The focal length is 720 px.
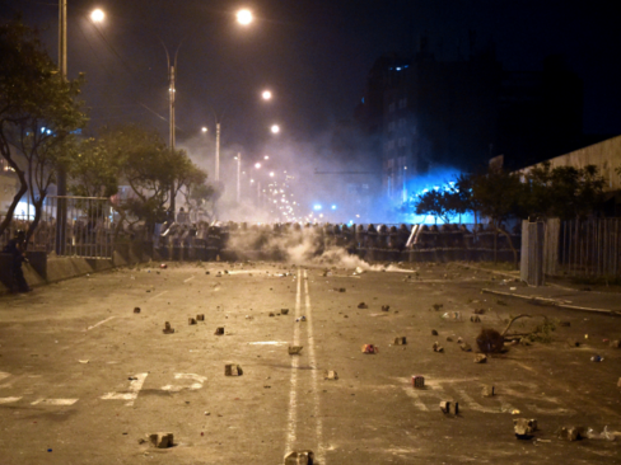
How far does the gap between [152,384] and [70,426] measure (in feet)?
5.88

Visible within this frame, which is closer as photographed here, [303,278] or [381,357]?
[381,357]

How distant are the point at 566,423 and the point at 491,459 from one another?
150 cm

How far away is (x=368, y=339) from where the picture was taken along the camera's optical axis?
11602 millimetres

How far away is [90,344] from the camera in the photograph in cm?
1072

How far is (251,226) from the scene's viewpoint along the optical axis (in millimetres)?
40753

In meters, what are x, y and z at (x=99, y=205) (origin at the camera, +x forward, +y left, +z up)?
(25.05, 7.31, 0.95)

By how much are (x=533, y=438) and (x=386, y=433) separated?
4.09ft

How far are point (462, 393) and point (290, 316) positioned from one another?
21.8 feet

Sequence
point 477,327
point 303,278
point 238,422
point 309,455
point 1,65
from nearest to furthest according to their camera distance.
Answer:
point 309,455, point 238,422, point 477,327, point 1,65, point 303,278

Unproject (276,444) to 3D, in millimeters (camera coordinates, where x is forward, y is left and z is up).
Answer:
(5869, 274, -1719)

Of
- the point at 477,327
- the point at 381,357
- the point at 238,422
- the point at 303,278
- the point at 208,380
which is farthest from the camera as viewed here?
the point at 303,278

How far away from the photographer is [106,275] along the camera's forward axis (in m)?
25.5

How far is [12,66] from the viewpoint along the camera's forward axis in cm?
1700

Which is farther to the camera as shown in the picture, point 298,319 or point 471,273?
point 471,273

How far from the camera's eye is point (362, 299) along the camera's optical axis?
17.9m

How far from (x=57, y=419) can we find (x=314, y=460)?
2599 mm

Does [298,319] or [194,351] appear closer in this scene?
[194,351]

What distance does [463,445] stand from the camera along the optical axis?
19.5 ft

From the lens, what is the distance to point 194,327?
41.8ft

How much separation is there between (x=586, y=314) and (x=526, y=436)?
10088 mm

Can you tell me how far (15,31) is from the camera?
16862mm

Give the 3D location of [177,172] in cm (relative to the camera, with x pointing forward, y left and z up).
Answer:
(4193, 772, 351)
